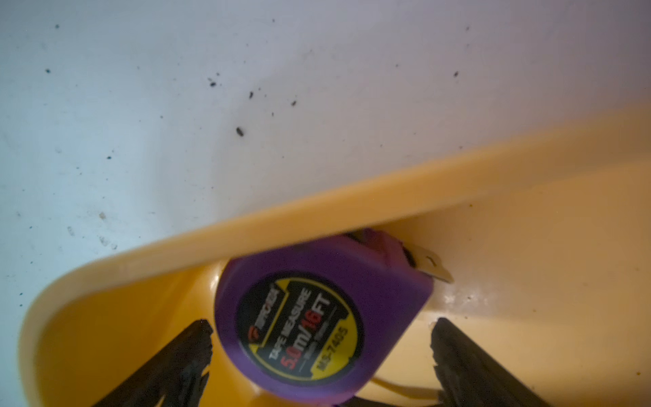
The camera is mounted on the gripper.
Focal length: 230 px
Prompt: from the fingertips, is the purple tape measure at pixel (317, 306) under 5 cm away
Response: Yes.

